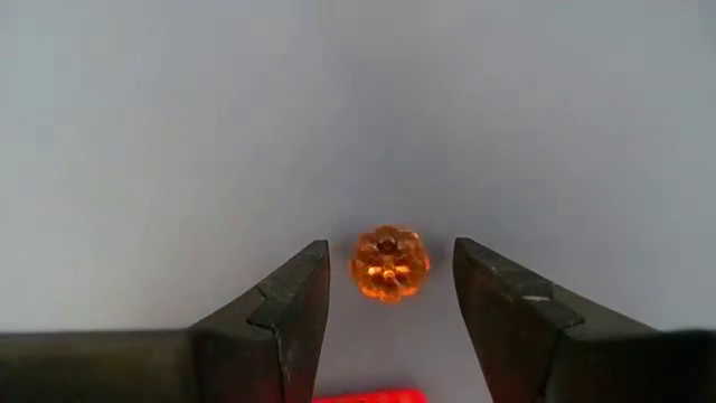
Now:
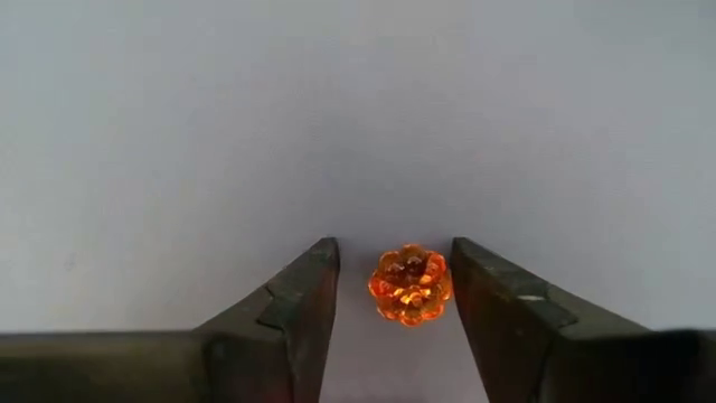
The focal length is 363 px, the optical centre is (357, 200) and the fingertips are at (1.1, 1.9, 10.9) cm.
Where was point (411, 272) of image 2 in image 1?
[385, 251]
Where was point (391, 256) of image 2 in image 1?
[365, 236]
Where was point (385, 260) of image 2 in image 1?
[360, 241]
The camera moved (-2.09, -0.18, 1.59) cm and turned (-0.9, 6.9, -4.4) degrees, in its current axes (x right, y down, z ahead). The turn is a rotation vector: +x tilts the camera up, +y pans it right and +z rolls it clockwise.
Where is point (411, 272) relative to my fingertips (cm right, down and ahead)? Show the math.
In image 1: (385, 251)
Lens distortion: small
Corrected for the turn = (385, 251) rotated by (0.9, -6.9, 4.4) degrees = (337, 245)
Disparity in x = 337 - 411 = -74 px
Pixels from centre = 337 - 357 = -20 px
Depth = (focal length · move right - pixels from centre · move ahead) / disparity = (363 · (-2.09) - (-20) · 1.59) / (-74) = (-758.67 - (-31.8)) / (-74) = -726.87 / (-74) = 9.8 cm
Right of the camera = (x - centre x) · depth / focal length = (411 - 357) · 9.8 / 363 = 1.5 cm
Down from the camera = (y - centre y) · depth / focal length = (272 - 200) · 9.8 / 363 = 1.9 cm
Offset = (right, down, depth) - fingertips = (1.5, 1.9, 9.8) - (1.1, 1.9, 10.9) = (0.4, 0.0, -1.1) cm
Between the fingers? yes
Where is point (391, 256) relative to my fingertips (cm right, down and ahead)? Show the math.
In image 1: (365, 236)
Lens distortion: small
Corrected for the turn = (365, 236) rotated by (0.9, -6.9, 4.4) degrees = (319, 229)
Disparity in x = 319 - 391 = -72 px
Pixels from centre = 319 - 357 = -38 px
Depth = (focal length · move right - pixels from centre · move ahead) / disparity = (363 · (-2.09) - (-38) · 1.59) / (-72) = (-758.67 - (-60.42)) / (-72) = -698.25 / (-72) = 9.7 cm
Right of the camera = (x - centre x) · depth / focal length = (391 - 357) · 9.7 / 363 = 0.9 cm
Down from the camera = (y - centre y) · depth / focal length = (256 - 200) · 9.7 / 363 = 1.5 cm
Offset = (right, down, depth) - fingertips = (0.9, 1.5, 9.7) - (1.1, 1.9, 10.9) = (-0.2, -0.4, -1.2) cm
Between the fingers? yes
